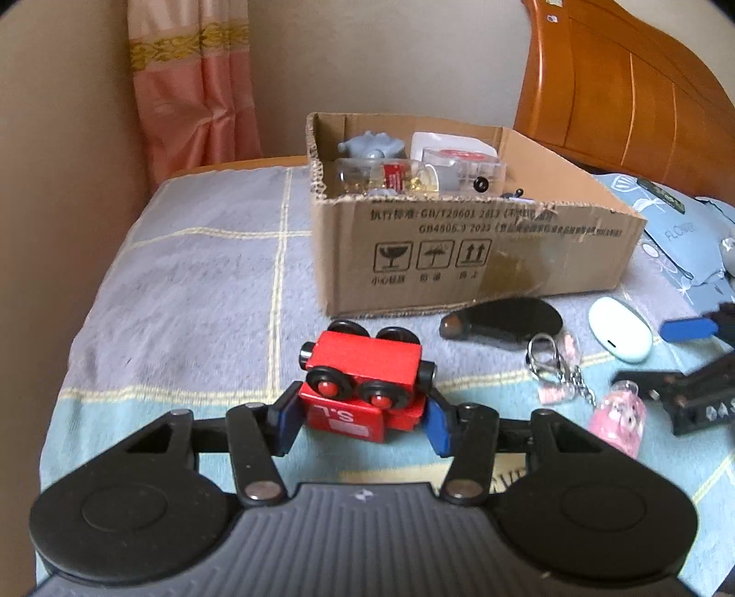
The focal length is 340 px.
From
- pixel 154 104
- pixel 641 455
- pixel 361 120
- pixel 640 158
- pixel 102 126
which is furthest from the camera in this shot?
pixel 640 158

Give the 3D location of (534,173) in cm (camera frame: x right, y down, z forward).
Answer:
(19.5, -15.5, 33.8)

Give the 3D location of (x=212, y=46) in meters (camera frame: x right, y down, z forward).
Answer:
(-0.260, -0.450, 0.414)

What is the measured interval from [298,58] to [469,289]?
0.837m

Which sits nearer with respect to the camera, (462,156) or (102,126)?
(462,156)

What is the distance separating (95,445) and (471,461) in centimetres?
17.6

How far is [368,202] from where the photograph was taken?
15.4 cm

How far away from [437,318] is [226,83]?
0.595 metres

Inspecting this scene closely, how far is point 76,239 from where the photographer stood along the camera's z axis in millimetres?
378

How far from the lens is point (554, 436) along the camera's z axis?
8.0 cm

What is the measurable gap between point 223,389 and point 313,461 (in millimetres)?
61

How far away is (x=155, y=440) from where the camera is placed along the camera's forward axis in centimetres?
7.5

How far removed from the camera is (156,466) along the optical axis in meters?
0.058

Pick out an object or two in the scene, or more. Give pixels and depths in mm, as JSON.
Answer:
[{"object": "red toy wagon", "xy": [365, 381], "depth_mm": 124}]

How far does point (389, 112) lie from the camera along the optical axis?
0.838m

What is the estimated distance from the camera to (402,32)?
677mm

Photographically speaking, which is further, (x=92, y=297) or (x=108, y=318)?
(x=92, y=297)

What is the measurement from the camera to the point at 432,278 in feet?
0.640
